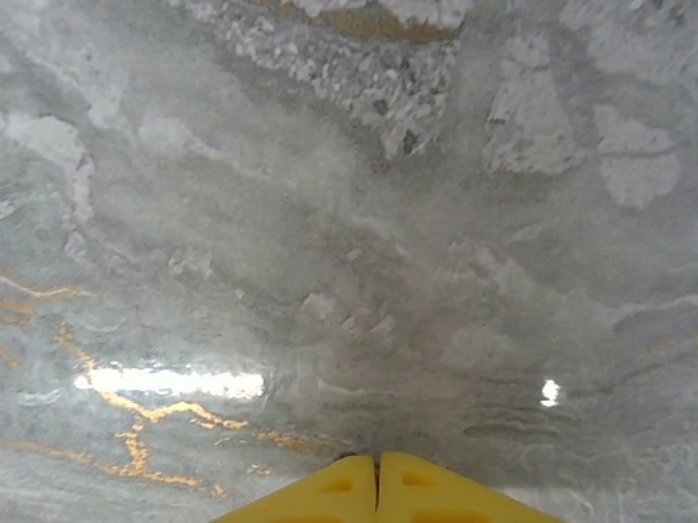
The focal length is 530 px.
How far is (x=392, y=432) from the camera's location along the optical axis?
9.5 centimetres

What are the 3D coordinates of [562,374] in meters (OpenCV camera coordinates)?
(0.037, 0.020, 0.089)

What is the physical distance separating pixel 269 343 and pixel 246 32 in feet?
0.16

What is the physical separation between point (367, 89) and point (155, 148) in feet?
0.12

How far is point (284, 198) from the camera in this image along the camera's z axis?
0.09 meters

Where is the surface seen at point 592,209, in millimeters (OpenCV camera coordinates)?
(38, -8, 81)

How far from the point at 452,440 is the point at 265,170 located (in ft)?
0.19

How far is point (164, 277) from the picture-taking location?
9.1cm

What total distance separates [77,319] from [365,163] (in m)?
0.06

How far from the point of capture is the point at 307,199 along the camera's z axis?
8.5 cm

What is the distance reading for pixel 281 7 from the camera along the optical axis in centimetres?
7.8

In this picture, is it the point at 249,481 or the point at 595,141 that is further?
the point at 249,481

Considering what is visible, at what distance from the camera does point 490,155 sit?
0.263 ft

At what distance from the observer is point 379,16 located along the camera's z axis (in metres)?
0.08

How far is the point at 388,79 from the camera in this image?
0.08m

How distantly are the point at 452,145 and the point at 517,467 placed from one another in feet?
0.20

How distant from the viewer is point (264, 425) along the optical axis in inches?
3.83

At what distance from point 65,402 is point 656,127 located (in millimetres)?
113

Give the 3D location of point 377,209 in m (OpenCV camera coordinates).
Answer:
(0.005, -0.008, 0.084)
